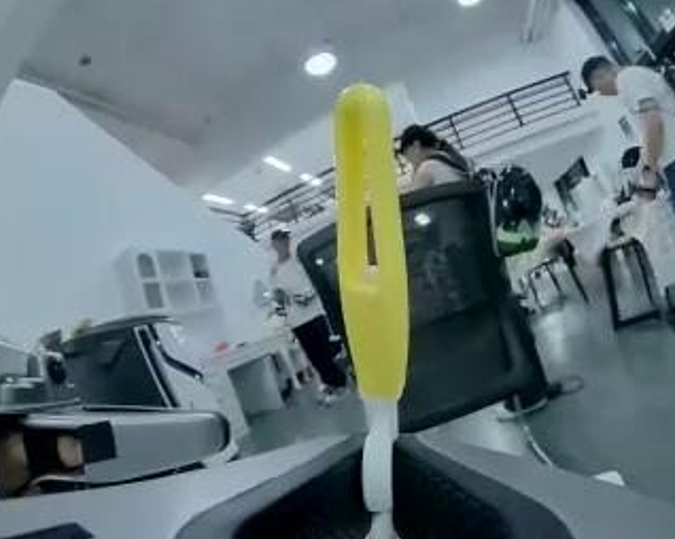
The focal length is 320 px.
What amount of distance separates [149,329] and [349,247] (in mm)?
1681

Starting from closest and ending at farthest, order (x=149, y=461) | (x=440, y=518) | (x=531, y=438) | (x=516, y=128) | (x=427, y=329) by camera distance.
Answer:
(x=440, y=518) < (x=149, y=461) < (x=427, y=329) < (x=531, y=438) < (x=516, y=128)

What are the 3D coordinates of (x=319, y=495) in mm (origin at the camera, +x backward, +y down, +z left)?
(-77, 61, 7)

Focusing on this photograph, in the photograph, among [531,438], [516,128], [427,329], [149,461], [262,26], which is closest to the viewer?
[149,461]

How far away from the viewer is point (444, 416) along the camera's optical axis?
0.76 m

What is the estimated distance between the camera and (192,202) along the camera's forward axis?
3.97 meters

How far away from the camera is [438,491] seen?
7.5cm

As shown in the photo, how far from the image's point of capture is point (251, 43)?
469.6 cm

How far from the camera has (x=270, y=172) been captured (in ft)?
21.40

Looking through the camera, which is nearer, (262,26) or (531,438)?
(531,438)

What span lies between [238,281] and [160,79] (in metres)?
3.79

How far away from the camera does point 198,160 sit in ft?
21.43

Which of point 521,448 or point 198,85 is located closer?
point 521,448

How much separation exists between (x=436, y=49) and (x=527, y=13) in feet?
6.30

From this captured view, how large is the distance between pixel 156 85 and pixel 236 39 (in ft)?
5.23

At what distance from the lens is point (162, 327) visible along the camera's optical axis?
1543 millimetres

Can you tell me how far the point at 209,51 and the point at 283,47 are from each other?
4.025ft

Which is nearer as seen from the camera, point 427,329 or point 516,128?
point 427,329

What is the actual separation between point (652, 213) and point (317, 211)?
18.645 ft

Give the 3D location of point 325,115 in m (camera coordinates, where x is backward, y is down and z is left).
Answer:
(-5.975, -2.994, 0.288)

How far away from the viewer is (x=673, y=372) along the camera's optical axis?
91.9 centimetres

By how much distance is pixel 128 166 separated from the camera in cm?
311.0

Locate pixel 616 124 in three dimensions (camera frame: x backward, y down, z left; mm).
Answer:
(-3964, -2577, -4659)
